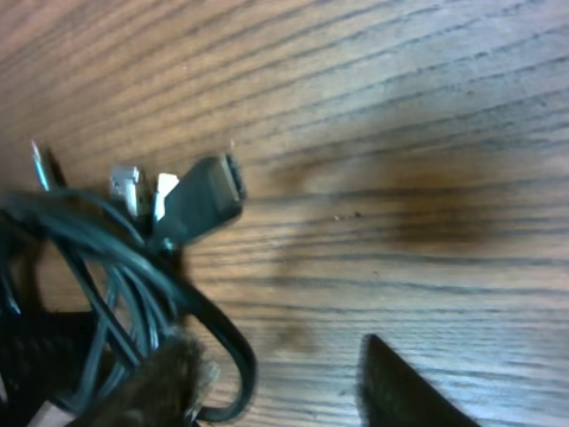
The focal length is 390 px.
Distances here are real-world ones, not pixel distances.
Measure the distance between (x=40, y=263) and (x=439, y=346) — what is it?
0.184 metres

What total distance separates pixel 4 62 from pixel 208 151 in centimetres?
11.5

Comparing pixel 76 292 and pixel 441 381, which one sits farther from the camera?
pixel 76 292

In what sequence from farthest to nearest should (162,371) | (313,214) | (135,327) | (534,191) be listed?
(135,327)
(313,214)
(534,191)
(162,371)

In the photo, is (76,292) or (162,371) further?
(76,292)

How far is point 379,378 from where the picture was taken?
0.258 feet

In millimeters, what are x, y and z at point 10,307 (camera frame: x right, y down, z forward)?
(-133, 46, 184)

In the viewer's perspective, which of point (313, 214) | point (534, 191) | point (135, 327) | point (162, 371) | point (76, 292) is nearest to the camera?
point (162, 371)

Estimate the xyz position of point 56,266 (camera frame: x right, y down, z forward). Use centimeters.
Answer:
(-11.1, 2.6, 18.5)

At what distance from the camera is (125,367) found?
164 millimetres

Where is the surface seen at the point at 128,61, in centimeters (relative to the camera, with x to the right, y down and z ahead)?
(-6.2, -6.0, 15.1)

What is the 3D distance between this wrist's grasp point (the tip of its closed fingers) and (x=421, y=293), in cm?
5.6

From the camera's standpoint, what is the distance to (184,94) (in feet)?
0.476

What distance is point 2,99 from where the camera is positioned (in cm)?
18.0

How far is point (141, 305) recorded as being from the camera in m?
0.152

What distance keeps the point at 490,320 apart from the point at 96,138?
6.51 inches

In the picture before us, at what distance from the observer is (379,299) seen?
0.132 metres

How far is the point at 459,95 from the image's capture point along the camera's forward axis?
0.113 m

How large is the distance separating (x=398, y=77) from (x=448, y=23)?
0.020 m

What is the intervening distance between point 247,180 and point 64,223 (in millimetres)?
71

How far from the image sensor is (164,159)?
15.3 centimetres

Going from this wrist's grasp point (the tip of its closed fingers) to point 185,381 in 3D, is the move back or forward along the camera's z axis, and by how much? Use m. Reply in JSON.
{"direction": "back", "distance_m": 0.017}

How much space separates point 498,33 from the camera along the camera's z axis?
107 millimetres

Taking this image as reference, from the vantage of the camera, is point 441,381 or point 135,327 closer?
point 441,381

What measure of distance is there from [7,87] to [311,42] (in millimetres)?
148

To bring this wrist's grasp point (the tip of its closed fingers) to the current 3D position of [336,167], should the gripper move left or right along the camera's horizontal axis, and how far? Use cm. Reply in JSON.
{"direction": "right", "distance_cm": 1.8}

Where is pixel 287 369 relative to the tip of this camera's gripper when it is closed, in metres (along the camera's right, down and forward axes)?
(0.002, 0.026, 0.055)
